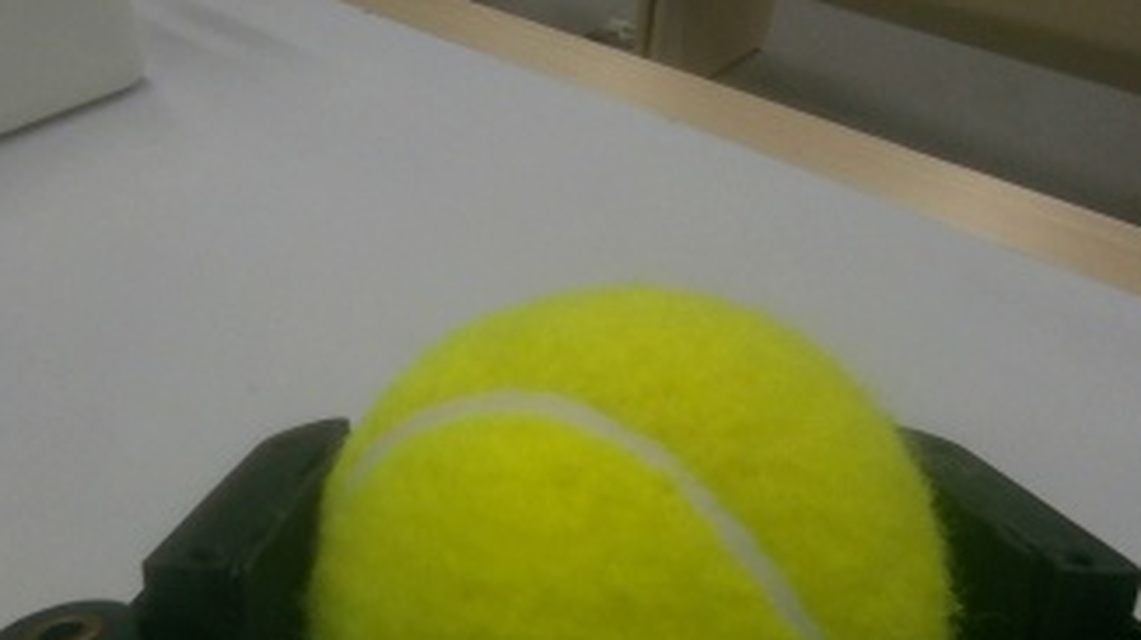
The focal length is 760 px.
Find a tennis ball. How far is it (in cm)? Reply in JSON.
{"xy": [631, 603], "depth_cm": 6.1}
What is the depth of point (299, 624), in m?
0.08
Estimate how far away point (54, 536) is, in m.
0.19
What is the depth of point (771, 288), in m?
0.27
